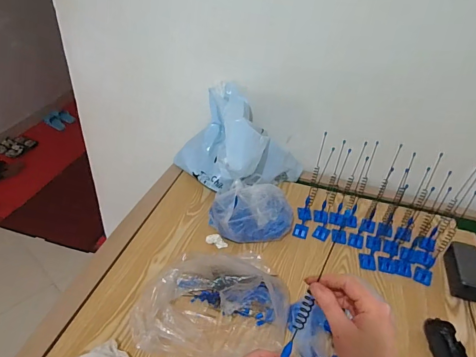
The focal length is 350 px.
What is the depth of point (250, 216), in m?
0.800
